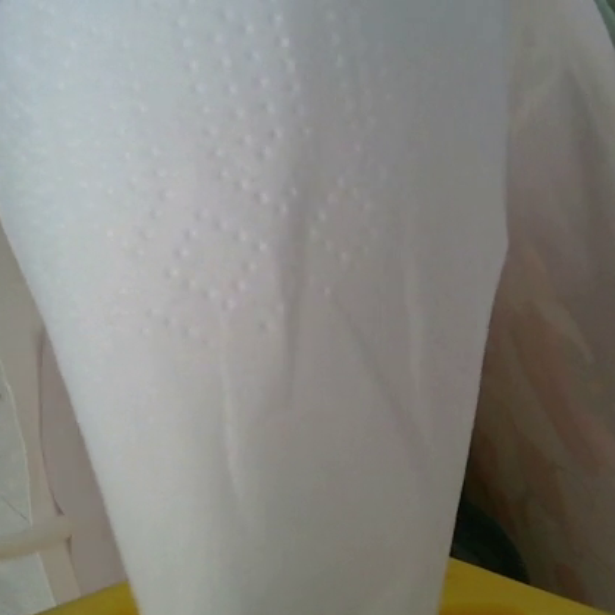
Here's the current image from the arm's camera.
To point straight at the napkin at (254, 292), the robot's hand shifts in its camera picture up.
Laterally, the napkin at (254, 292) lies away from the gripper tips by 0.2 inches to the left.
